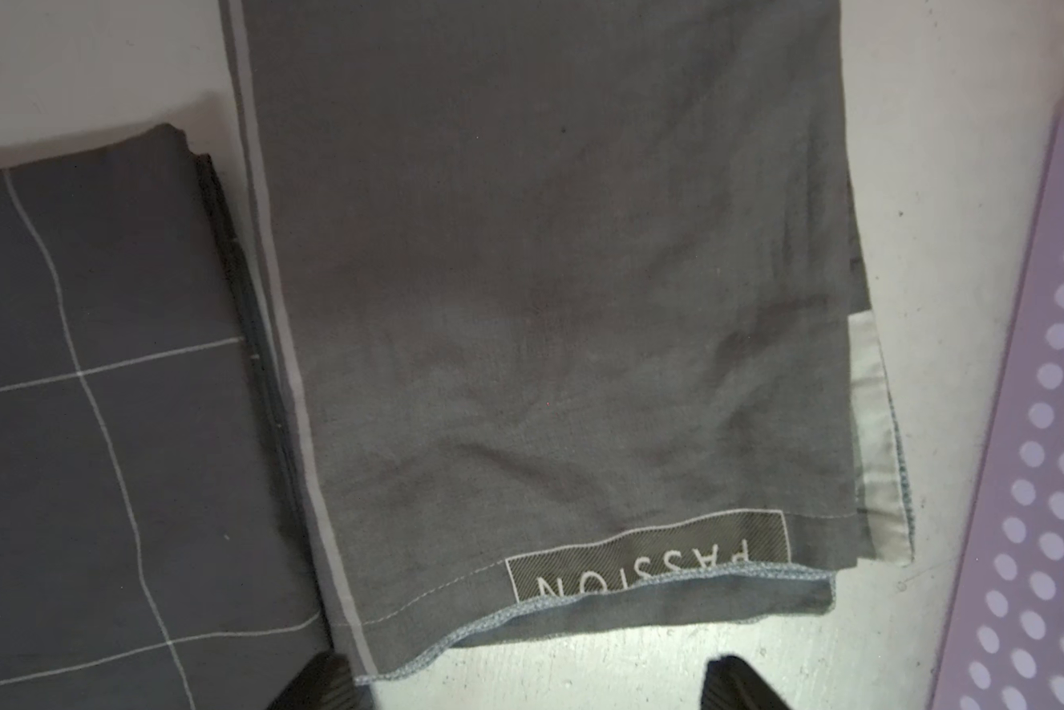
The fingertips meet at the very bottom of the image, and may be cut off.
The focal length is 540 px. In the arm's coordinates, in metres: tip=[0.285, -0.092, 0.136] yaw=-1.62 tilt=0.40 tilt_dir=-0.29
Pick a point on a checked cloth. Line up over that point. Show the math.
Checked cloth: at (4, 452)
Spot straight below the gripper: (496, 505)
Offset right in the picture ≈ -0.170 m
Offset up in the picture ≈ 0.023 m
Picture right, in the arm's axes = (cos(yaw), sin(yaw)) = (cos(-1.62), sin(-1.62)) = (-0.049, -0.999)
Picture up, in the arm's axes = (-sin(yaw), cos(yaw)) = (0.999, -0.049)
Move = offset right · picture right + offset up · picture up = -0.170 · (-0.049, -0.999) + 0.023 · (0.999, -0.049) = (0.031, 0.169) m
Goal = tip + move = (0.285, -0.092) + (0.031, 0.169) = (0.316, 0.077) m
Length of the move = √(0.031² + 0.169²) = 0.172 m
Already lined up (within 0.02 m)? 0.172 ≥ 0.02, so no
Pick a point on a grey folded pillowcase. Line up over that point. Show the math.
Grey folded pillowcase: at (545, 243)
Spot straight below the gripper: (496, 505)
Offset right in the picture ≈ 0.018 m
Offset up in the picture ≈ 0.089 m
Picture right, in the arm's axes = (cos(yaw), sin(yaw)) = (cos(-1.62), sin(-1.62)) = (-0.049, -0.999)
Picture up, in the arm's axes = (-sin(yaw), cos(yaw)) = (0.999, -0.049)
Move = offset right · picture right + offset up · picture up = 0.018 · (-0.049, -0.999) + 0.089 · (0.999, -0.049) = (0.088, -0.022) m
Goal = tip + move = (0.285, -0.092) + (0.088, -0.022) = (0.373, -0.114) m
Length of the move = √(0.088² + (-0.022)²) = 0.091 m
Already lined up (within 0.02 m)? 0.091 ≥ 0.02, so no
